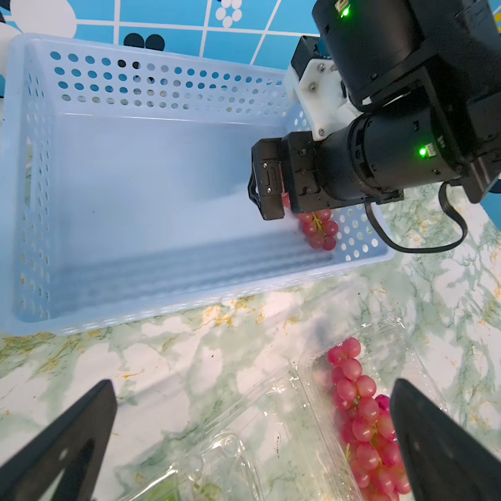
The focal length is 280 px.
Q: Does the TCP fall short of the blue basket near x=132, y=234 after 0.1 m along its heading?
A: yes
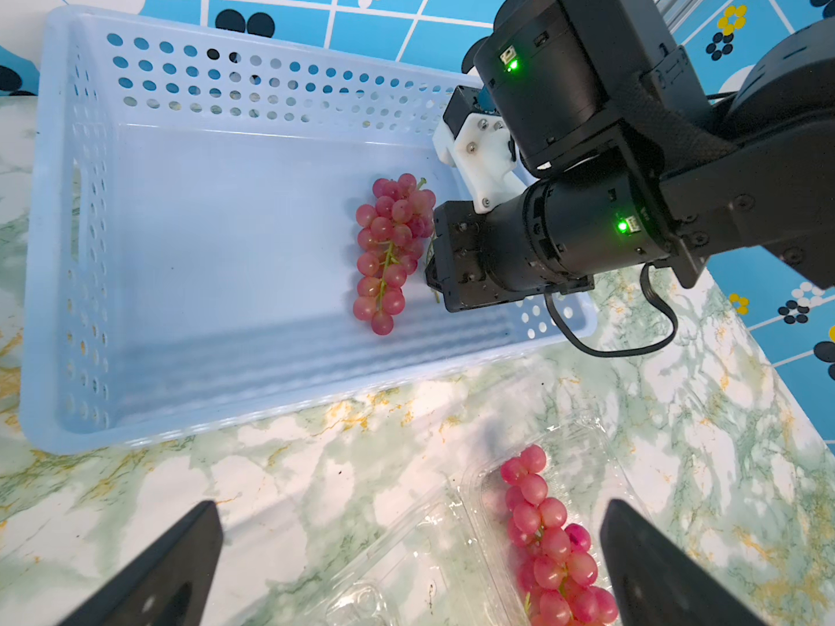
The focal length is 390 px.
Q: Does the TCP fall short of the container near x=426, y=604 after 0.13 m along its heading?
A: no
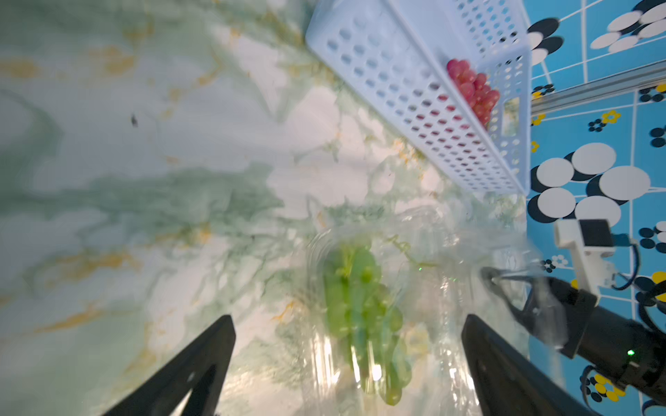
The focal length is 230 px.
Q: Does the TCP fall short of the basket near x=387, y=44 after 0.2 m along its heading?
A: no
